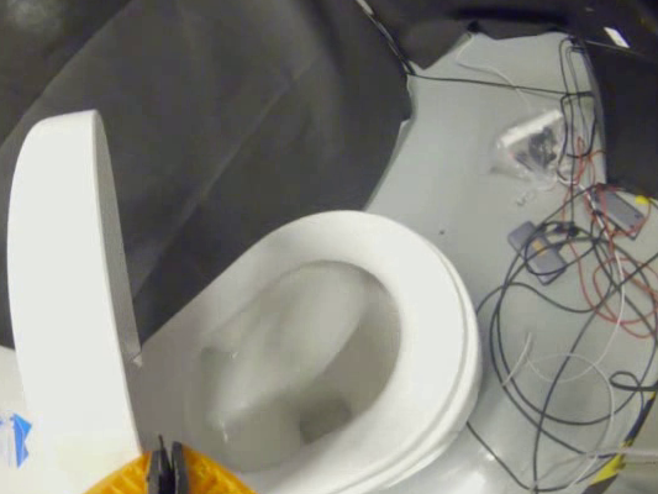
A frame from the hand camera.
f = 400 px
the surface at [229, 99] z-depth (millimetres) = 663
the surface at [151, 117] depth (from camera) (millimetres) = 579
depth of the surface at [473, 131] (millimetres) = 843
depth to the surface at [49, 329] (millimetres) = 101
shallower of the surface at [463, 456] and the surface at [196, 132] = surface at [463, 456]
